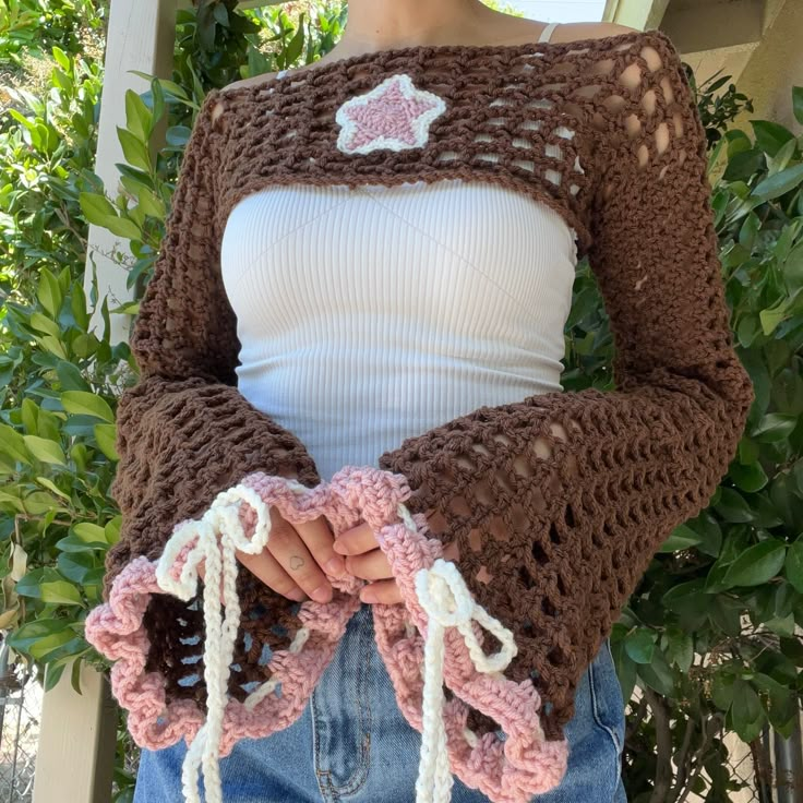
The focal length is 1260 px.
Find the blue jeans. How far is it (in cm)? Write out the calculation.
Position in the image: (382, 743)
Edge pixels: (142, 756), (622, 726)
Apparent size = sqrt((622 - 142)^2 + (756 - 726)^2) = 481 px
Physical size: about 36.4 cm
Depth = focal length * physical size / apparent size = 1260 * 36.4 / 481 = 95.4 cm
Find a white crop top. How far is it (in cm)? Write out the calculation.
Position in the image: (394, 307)
Edge pixels: (237, 330), (571, 284)
Apparent size = sqrt((571 - 237)^2 + (330 - 284)^2) = 337 px
Physical size: about 27.5 cm
Depth = focal length * physical size / apparent size = 1260 * 27.5 / 337 = 102.8 cm
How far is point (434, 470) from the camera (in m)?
0.88
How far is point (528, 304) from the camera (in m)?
1.03
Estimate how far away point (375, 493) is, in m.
0.85
